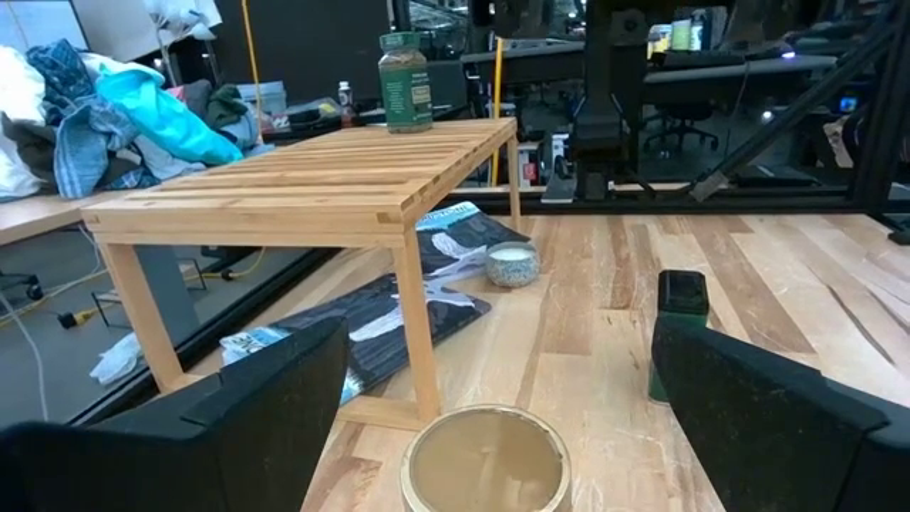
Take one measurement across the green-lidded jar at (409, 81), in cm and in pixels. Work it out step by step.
Physical size ≈ 5.4 cm
Edges: (382, 85), (429, 79)
Size in the image = √((429 − 382)² + (85 − 79)²) = 47 px
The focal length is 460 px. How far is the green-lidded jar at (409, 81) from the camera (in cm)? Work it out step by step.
Depth = focal length × physical size / size in the image = 460 × 5.4 / 47 = 52.9 cm
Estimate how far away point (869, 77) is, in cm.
56.9
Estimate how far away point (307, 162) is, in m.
0.429
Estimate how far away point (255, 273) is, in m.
2.470
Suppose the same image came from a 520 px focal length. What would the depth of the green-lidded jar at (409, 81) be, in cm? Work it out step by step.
Depth = focal length × physical size / size in the image = 520 × 5.4 / 47 = 59.7 cm
